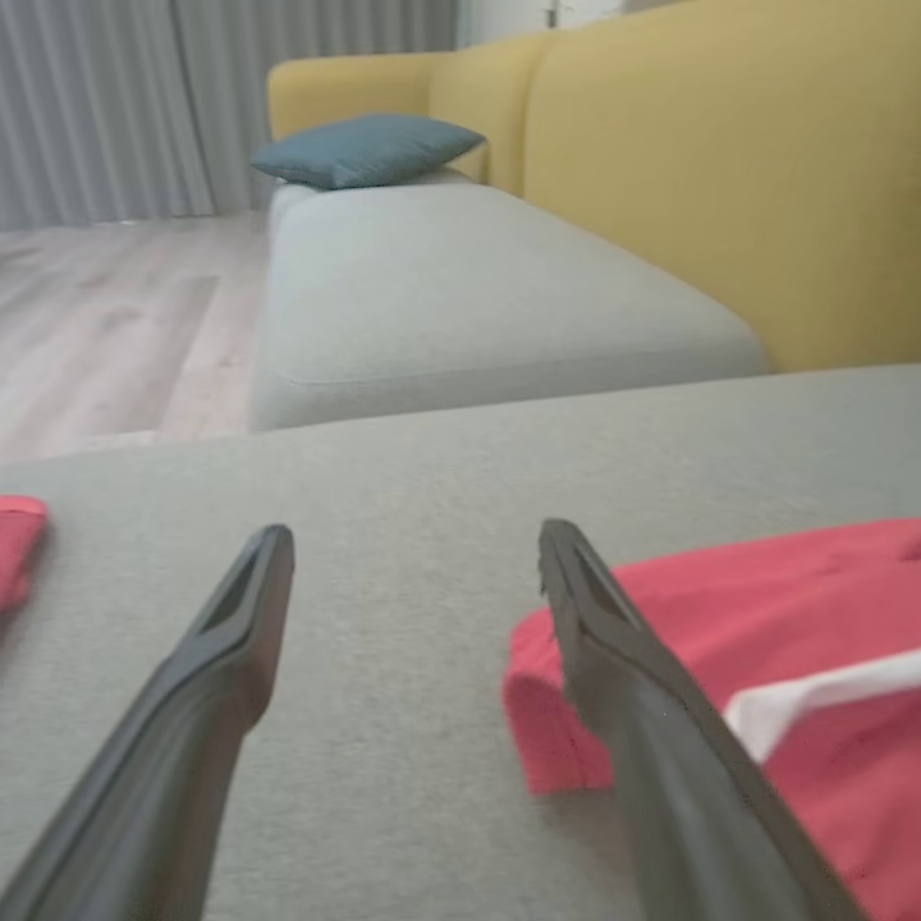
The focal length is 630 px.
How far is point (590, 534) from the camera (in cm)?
30.7
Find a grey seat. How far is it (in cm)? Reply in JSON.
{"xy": [388, 826], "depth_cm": 19.8}
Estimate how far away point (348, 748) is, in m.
0.220
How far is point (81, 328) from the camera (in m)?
1.844
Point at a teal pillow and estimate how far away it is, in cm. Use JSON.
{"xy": [381, 149], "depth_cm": 156.7}
